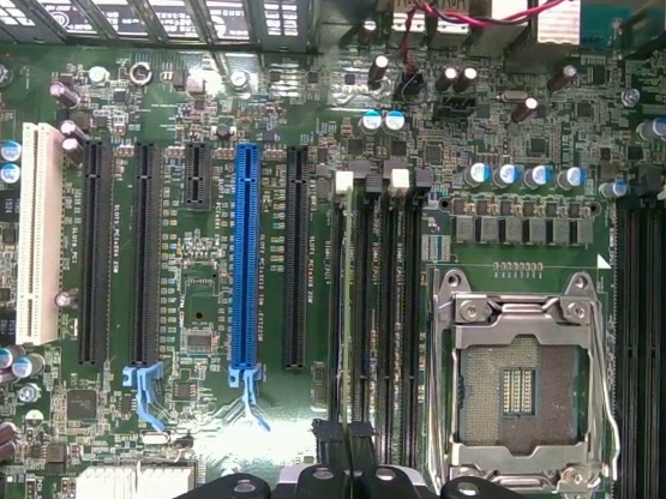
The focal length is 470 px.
depth of point column 535, row 163	21 cm
point column 9, row 403 depth from viewpoint	19 cm
distance from camera to point column 627, row 320	21 cm
range to point column 432, row 325	20 cm
